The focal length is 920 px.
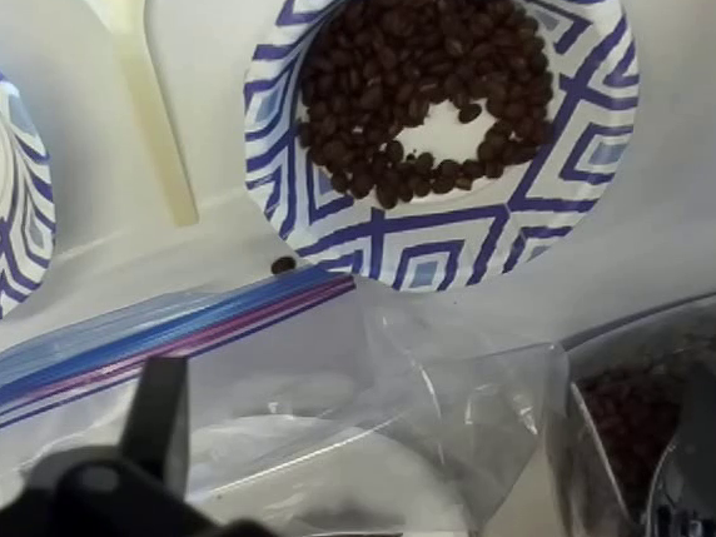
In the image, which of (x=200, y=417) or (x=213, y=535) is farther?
(x=200, y=417)

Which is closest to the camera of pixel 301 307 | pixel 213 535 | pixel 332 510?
pixel 213 535

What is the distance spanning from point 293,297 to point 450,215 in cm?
7.7

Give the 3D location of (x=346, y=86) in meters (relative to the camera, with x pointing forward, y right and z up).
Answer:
(0.366, -0.005, 0.071)

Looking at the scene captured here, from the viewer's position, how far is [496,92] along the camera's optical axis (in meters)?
0.382

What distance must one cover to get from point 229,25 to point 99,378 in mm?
156

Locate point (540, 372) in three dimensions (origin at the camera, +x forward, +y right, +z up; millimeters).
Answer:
(470, 90, -52)

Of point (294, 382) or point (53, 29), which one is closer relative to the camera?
point (53, 29)

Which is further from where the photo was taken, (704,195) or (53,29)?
(704,195)

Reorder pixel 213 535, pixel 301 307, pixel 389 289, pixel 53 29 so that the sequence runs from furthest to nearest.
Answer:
pixel 389 289, pixel 301 307, pixel 53 29, pixel 213 535

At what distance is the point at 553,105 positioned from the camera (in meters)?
0.384

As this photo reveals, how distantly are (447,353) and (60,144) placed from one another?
20.9cm

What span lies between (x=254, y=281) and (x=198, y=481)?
4.04 inches

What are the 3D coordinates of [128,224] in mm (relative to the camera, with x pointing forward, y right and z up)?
(396, -101, 19)

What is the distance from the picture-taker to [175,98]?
368 millimetres

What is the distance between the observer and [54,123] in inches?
14.41

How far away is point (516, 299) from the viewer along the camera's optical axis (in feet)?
1.465

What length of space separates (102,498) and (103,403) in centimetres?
29.2

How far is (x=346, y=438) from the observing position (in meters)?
0.444

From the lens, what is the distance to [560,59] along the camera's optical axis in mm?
373

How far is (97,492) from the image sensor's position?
0.357 ft

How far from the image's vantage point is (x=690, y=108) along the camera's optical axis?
40.2cm

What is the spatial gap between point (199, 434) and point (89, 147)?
14.6 cm
